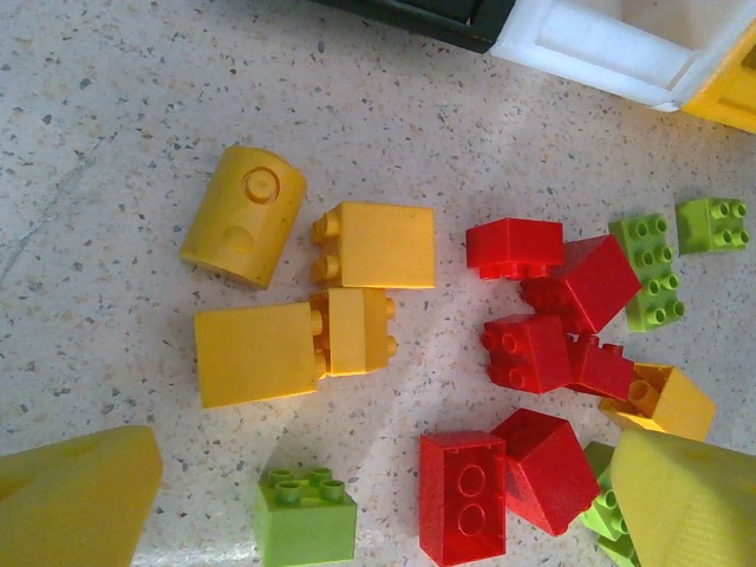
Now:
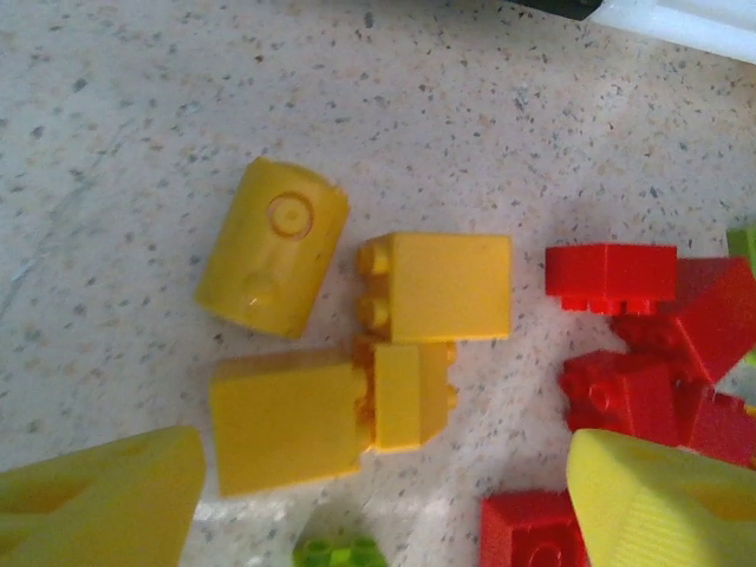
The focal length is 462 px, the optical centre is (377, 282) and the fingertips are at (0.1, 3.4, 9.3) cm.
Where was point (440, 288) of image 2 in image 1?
[379, 246]
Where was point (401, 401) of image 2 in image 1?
[349, 335]
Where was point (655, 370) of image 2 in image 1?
[551, 320]
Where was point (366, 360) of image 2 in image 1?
[322, 306]
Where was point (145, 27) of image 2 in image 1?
[141, 42]
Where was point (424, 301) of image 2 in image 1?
[367, 256]
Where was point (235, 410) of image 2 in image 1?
[215, 336]
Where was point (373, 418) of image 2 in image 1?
[328, 355]
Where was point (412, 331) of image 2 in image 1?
[358, 279]
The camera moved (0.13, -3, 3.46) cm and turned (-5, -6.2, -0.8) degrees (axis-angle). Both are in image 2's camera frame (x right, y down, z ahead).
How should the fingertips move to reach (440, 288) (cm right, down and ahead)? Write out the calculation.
Match in image 1: (379, 246)
Lens distortion: small
With the camera's turn undone = (379, 246) rotated by (5, 6.2, 0.8) degrees = (430, 205)
Shift in y = 205 - 288 = -83 px
Pixels from centre = 205 - 282 = -77 px
Depth = (focal length · move down - pixels from centre · move ahead) / shift = (462 · (-3) - (-77) · 3.46) / (-83) = (-1386 - (-266.42)) / (-83) = -1119.58 / (-83) = 13.5 cm
Right of the camera = (x - centre x) · depth / focal length = (440 - 377) · 13.5 / 462 = 1.8 cm
Down from the camera = (y - centre y) · depth / focal length = (288 - 282) · 13.5 / 462 = 0.2 cm
From the fingertips = (right, down, depth) - fingertips = (1.8, 0.2, 13.5) - (0.1, 3.4, 9.3) = (1.7, -3.2, 4.2) cm
Between the fingers? no
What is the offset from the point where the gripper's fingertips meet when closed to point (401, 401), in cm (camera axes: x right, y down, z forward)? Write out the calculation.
Match in image 1: (349, 335)
Lens distortion: small
With the camera's turn undone = (349, 335) rotated by (5, 6.2, 0.8) degrees = (399, 294)
Shift in y = 294 - 401 = -107 px
Pixels from centre = 294 - 282 = 12 px
Depth = (focal length · move down - pixels from centre · move ahead) / shift = (462 · (-3) - 12 · 3.46) / (-107) = (-1386 - 41.52) / (-107) = -1427.52 / (-107) = 13.3 cm
Right of the camera = (x - centre x) · depth / focal length = (401 - 377) · 13.3 / 462 = 0.7 cm
Down from the camera = (y - centre y) · depth / focal length = (401 - 282) · 13.3 / 462 = 3.4 cm
From the fingertips = (right, down, depth) - fingertips = (0.7, 3.4, 13.3) - (0.1, 3.4, 9.3) = (0.6, 0.0, 4.0) cm
Between the fingers? no
